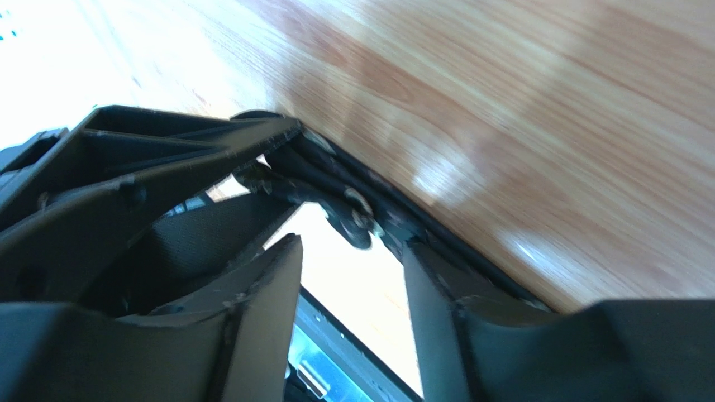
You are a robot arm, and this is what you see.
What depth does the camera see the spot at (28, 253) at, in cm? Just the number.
7.6
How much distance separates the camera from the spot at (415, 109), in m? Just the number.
0.114
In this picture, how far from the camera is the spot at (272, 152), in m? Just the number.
0.162
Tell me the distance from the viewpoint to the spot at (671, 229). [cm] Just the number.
8.2
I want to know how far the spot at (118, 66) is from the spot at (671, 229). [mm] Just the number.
399
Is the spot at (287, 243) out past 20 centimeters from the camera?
nope
